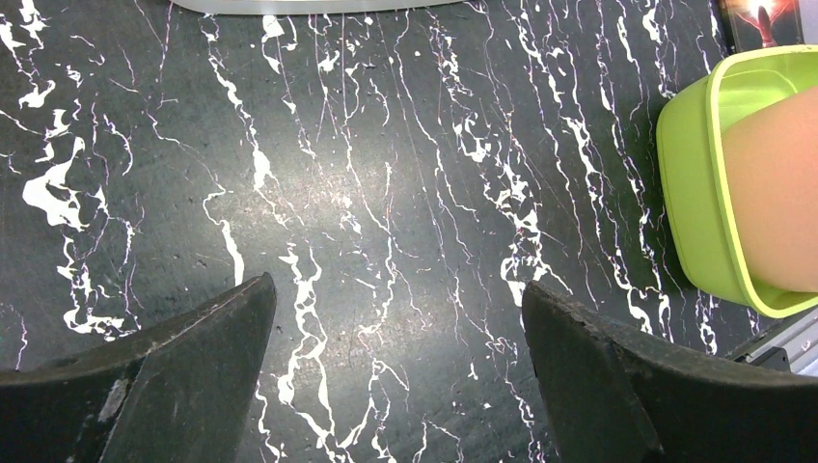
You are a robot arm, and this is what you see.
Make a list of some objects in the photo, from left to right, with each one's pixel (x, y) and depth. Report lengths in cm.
- green plastic container: [691, 126]; 41.8 cm
- orange rounded object: [771, 154]; 39.3 cm

